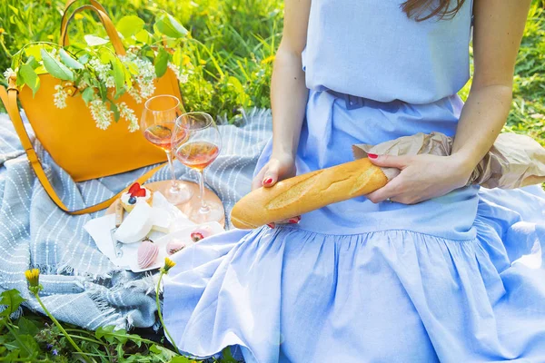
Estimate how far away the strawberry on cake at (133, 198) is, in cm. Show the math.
Endpoints: (120, 202), (151, 191)
Physical size: about 14.1 cm
Size in the image = sqrt((151 - 120)^2 + (202 - 191)^2) = 33 px
Focal length: about 500 px
Distance from the camera = focal length * physical size / size in the image = 500 * 14.1 / 33 = 213.6 cm
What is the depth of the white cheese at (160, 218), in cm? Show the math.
Endpoints: (160, 207), (160, 232)
Physical size: about 10.0 cm
Size in the image = 232 - 207 = 25 px
Distance from the camera = focal length * physical size / size in the image = 500 * 10.0 / 25 = 200.0 cm
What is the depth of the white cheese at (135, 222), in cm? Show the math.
Endpoints: (150, 207), (122, 243)
Physical size: about 18.6 cm
Size in the image = sqrt((150 - 122)^2 + (243 - 207)^2) = 46 px
Distance from the camera = focal length * physical size / size in the image = 500 * 18.6 / 46 = 202.2 cm
